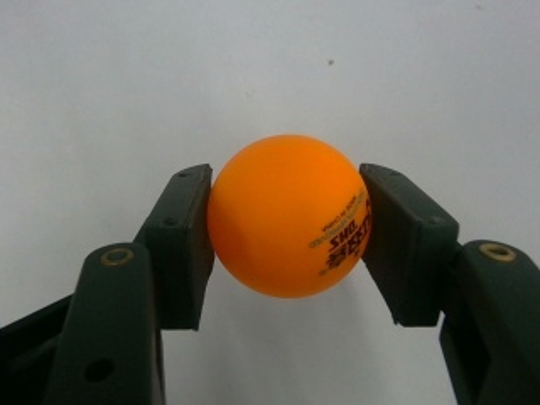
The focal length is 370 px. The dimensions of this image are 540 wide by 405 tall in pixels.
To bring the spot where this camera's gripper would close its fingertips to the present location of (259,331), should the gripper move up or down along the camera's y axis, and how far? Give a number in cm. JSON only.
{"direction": "down", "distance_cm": 4.6}

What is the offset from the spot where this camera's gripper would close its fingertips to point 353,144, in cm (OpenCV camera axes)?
(2.9, -3.1, 4.2)

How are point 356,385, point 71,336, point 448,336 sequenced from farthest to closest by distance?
1. point 356,385
2. point 448,336
3. point 71,336

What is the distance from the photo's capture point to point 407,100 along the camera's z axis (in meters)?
0.155

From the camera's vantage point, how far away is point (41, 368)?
6.4 centimetres

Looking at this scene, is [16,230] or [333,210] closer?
[333,210]

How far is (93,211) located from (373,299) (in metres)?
0.123

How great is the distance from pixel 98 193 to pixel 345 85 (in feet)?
0.380

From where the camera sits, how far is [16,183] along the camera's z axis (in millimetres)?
159

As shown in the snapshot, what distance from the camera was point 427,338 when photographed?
0.479ft

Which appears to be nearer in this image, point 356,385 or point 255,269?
point 255,269

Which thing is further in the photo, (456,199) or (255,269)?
(456,199)

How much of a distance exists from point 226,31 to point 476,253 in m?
0.137

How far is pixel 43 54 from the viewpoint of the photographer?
164mm

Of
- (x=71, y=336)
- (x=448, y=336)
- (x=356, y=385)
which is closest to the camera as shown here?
(x=71, y=336)

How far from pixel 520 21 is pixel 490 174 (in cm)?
6.7

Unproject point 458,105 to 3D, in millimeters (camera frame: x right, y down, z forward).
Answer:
(78, -40, 154)

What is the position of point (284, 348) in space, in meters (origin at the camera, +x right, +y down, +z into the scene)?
(0.006, 0.059, 0.148)

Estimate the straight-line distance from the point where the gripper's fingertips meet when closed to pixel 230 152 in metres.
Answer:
0.056

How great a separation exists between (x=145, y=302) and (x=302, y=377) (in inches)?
4.21

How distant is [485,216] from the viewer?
5.88 inches

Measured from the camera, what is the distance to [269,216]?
0.284 ft

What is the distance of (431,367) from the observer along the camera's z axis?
145 mm

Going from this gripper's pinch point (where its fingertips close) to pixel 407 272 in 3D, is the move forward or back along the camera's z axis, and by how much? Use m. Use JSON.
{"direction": "back", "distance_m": 0.033}

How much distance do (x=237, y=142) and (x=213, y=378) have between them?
98 mm

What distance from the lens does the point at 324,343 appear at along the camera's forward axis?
148 mm

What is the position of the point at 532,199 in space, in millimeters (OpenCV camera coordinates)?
(105, -1, 149)
